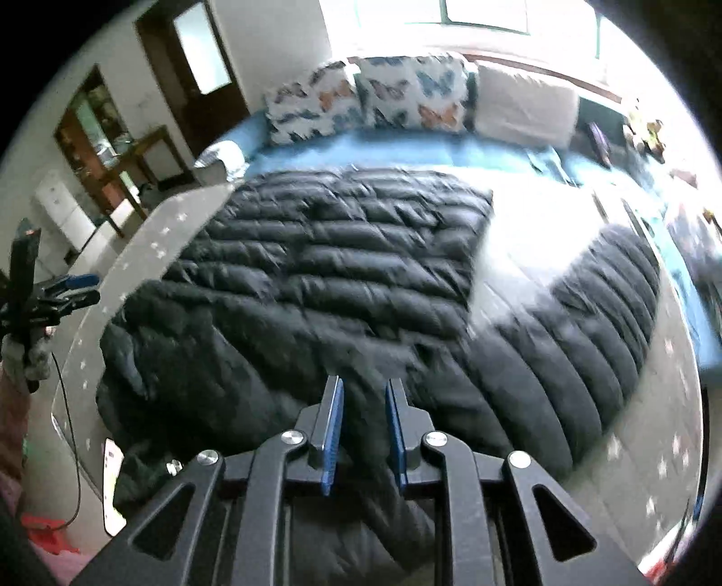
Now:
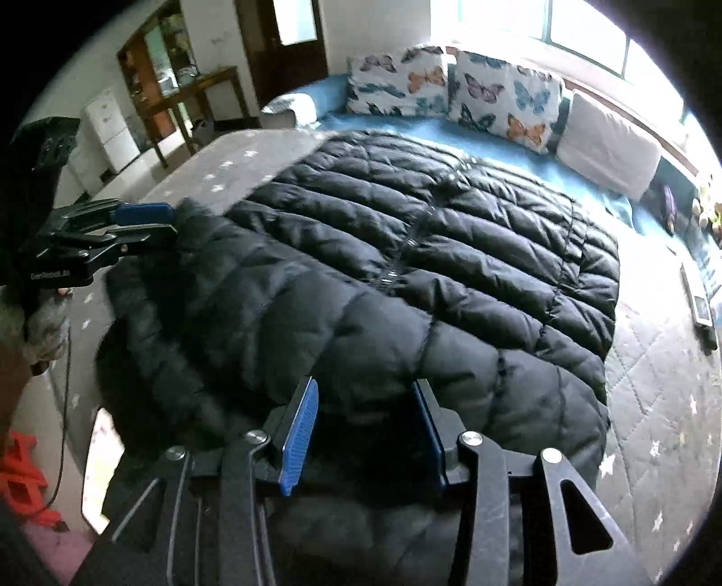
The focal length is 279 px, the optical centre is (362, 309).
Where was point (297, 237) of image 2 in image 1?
[211, 280]
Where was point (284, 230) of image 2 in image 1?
[204, 276]
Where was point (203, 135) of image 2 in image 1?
[150, 197]
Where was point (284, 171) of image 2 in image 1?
[202, 229]
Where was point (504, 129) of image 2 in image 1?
[418, 121]
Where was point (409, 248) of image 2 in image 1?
[285, 265]
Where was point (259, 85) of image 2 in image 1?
[190, 138]
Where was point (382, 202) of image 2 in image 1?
[267, 235]
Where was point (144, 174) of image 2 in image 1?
[105, 247]
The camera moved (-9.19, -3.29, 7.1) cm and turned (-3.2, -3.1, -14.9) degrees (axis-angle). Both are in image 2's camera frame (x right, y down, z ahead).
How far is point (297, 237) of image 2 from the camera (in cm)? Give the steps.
Same point in image 1: (211, 280)
Lens distortion: too large to triangulate
Depth ≈ 23.6 cm
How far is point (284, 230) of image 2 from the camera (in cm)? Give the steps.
Same point in image 1: (204, 276)
Lens distortion: too large to triangulate
Depth ≈ 23.9 cm
